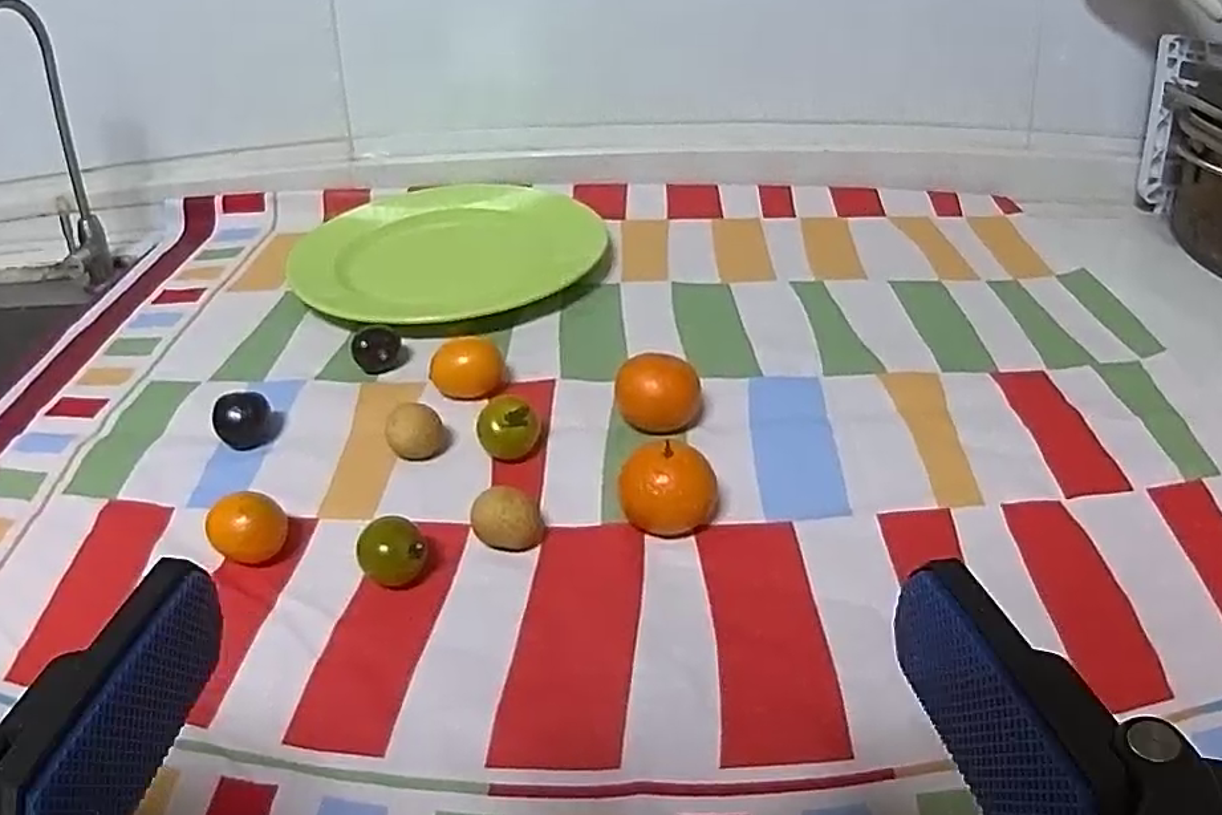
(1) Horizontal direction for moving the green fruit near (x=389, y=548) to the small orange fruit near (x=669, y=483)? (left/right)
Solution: right
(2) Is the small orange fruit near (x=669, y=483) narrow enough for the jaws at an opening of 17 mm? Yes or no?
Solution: No
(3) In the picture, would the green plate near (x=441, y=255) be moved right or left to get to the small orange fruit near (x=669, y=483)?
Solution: right
